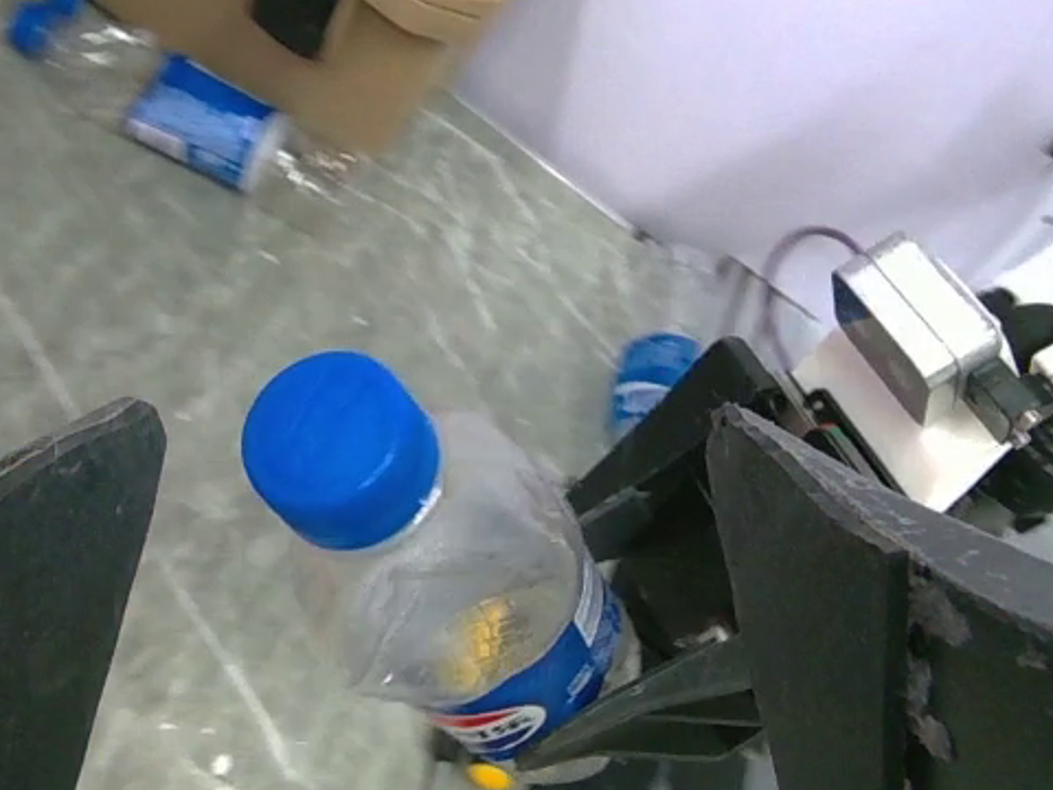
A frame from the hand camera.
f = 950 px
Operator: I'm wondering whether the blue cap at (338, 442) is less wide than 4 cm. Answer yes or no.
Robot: yes
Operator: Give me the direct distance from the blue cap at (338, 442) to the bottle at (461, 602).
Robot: 5.4 cm
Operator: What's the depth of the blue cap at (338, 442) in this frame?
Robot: 15.1 cm
